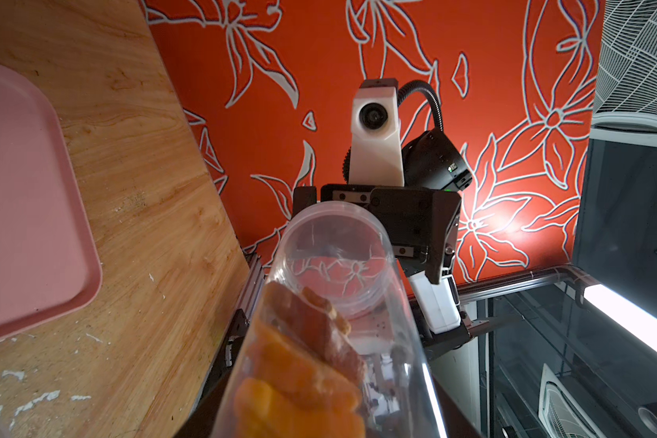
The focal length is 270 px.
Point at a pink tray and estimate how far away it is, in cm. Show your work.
Pixel: (18, 261)
Endpoints: (19, 75), (19, 331)
Span in the image = 331 - 75 = 256 px
True span ≈ 22.5 cm
Depth = focal length * true span / span in the image = 270 * 22.5 / 256 = 23.7 cm
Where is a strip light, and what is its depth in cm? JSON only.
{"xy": [627, 315], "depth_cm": 61.5}
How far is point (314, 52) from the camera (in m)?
0.60
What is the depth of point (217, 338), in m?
0.49
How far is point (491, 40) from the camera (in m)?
0.58
